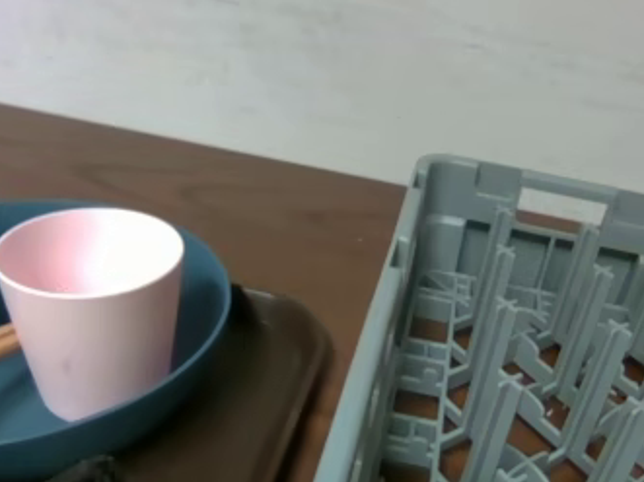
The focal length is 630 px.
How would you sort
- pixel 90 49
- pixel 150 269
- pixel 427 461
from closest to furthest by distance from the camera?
pixel 427 461
pixel 150 269
pixel 90 49

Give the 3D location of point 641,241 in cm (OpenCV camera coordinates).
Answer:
(20.1, 0.0, 37.3)

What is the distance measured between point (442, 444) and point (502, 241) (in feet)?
0.48

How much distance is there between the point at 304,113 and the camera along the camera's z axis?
60.4 cm

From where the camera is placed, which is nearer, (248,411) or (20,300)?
(20,300)

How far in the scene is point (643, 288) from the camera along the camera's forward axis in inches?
15.20

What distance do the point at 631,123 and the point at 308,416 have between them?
15.62 inches

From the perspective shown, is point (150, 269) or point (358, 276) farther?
point (358, 276)

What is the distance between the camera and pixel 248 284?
43.6 cm

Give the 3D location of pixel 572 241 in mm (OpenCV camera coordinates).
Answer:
(166, 0, 399)

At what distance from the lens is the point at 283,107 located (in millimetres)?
606

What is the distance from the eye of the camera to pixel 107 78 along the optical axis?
25.11 inches

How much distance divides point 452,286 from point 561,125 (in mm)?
239

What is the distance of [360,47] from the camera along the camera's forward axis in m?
0.56

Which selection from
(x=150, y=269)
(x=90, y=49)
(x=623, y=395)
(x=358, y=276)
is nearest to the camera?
(x=150, y=269)

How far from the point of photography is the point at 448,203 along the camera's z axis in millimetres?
385

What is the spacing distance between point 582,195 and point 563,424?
145 millimetres

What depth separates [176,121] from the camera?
640mm

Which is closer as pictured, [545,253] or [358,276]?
[545,253]

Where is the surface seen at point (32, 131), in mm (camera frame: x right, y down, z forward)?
(-261, -99, 629)

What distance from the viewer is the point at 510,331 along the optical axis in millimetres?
274

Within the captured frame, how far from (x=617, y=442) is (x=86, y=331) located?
0.708 feet

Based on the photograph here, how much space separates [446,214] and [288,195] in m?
0.21
